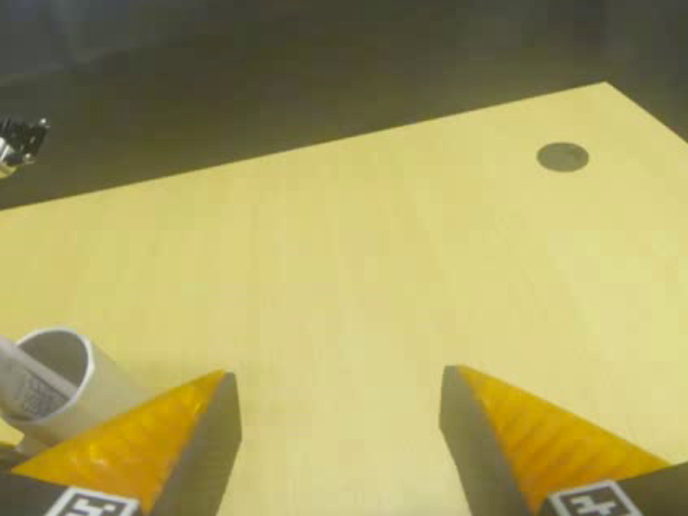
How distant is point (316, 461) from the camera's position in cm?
33.1

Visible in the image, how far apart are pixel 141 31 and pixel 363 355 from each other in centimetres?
48.2

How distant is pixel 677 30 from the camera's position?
0.517 m

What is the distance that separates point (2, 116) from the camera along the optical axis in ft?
1.982

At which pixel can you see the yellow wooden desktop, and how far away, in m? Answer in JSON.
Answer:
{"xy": [437, 253], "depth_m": 0.459}

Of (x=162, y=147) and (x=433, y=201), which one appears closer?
(x=433, y=201)

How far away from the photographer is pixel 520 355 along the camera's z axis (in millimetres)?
362

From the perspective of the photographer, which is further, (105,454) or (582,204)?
(582,204)

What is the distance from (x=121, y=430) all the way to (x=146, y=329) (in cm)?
35.2

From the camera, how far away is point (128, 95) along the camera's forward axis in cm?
59.9

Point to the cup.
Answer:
(87, 363)

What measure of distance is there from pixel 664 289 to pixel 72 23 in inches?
27.81

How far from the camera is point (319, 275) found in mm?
468

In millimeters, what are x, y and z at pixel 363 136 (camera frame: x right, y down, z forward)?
(25, -171, 638)

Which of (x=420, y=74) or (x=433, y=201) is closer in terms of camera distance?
(x=433, y=201)

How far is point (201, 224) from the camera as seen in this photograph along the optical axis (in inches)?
22.00

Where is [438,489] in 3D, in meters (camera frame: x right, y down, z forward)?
(0.058, 0.169, 0.300)

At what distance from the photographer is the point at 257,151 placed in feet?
2.186

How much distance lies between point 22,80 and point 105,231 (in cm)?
27.0
